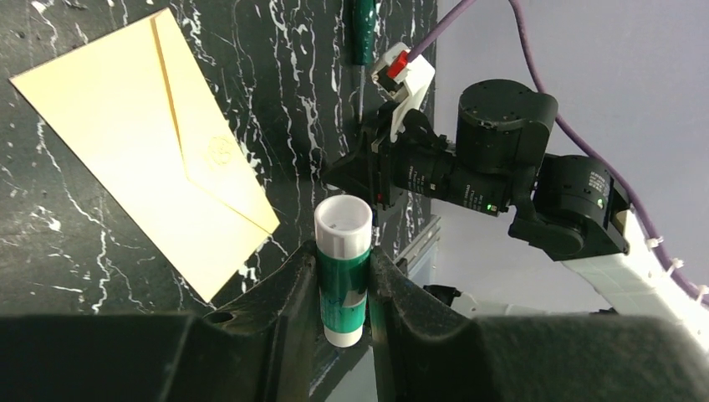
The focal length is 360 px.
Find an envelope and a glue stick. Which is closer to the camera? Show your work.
Envelope: at (121, 96), depth ≈ 24.2 cm
Glue stick: at (343, 213), depth ≈ 12.3 cm
Comparison: 12.3 < 24.2
Closer to the camera: glue stick
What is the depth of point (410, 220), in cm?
73.7
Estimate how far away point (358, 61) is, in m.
0.46
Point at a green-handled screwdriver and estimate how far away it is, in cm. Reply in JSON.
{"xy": [368, 18], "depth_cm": 44.0}
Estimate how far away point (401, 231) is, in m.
0.71
